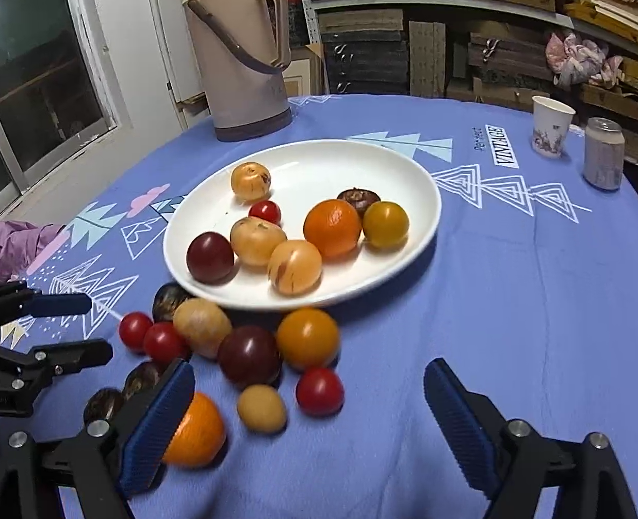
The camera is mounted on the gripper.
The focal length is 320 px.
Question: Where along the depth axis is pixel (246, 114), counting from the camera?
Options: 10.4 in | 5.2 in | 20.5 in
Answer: 20.5 in

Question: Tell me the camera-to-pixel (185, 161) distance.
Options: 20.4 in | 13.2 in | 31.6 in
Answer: 20.4 in

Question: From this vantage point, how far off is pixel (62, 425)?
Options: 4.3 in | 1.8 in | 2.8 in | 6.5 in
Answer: 6.5 in

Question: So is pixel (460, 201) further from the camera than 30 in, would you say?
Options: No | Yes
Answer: No

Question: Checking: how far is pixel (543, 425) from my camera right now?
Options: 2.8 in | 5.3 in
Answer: 5.3 in

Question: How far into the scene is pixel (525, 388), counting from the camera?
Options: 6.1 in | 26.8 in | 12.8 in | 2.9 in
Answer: 6.1 in

